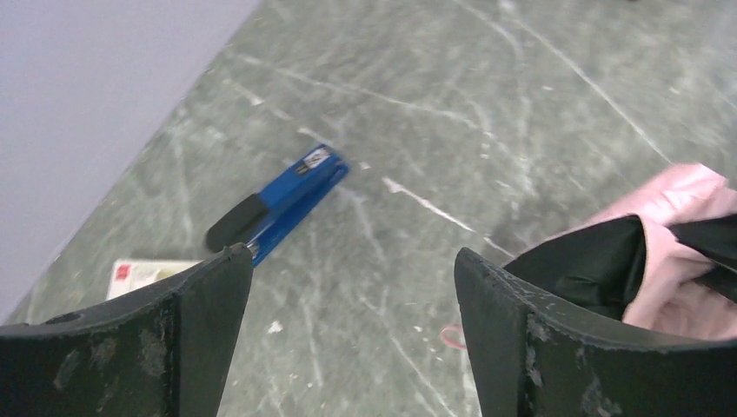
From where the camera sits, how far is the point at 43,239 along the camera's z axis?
415 mm

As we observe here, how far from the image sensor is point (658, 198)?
267 mm

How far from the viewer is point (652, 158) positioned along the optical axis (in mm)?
330

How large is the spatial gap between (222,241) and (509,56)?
0.34 m

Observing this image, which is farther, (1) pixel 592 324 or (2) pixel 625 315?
(2) pixel 625 315

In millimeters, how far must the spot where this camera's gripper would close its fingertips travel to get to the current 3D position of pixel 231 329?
51

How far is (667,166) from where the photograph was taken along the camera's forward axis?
1.068 feet

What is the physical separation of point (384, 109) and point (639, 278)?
0.27m

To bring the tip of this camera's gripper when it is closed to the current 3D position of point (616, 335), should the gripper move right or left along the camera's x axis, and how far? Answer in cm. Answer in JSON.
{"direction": "right", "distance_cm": 5.2}

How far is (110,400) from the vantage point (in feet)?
0.23

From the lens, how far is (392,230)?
36.1cm

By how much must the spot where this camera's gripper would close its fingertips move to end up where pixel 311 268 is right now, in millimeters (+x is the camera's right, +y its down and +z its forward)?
(-49, 39, 219)

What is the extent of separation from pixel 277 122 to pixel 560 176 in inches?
11.63

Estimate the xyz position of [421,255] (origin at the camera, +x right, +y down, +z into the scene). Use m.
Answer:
(0.051, 0.042, 0.349)

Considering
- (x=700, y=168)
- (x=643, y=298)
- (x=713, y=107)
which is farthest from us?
(x=713, y=107)

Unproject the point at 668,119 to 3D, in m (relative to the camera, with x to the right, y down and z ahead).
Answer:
(0.273, -0.083, 0.336)

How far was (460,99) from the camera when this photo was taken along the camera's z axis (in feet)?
1.25

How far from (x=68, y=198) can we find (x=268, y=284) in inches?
9.93

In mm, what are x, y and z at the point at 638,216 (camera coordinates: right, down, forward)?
(180, 4, 246)

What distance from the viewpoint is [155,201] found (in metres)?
0.43

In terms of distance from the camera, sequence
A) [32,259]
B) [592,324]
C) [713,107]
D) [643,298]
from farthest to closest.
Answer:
[32,259], [713,107], [643,298], [592,324]

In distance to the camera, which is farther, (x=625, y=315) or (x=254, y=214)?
(x=254, y=214)

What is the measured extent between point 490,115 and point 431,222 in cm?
12.3

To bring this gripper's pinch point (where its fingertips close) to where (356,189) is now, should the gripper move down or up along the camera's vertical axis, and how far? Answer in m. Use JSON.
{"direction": "up", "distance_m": 0.039}

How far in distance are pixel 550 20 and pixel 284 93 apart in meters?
0.29

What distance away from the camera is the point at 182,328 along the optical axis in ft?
0.31

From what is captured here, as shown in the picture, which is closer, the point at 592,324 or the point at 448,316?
the point at 592,324
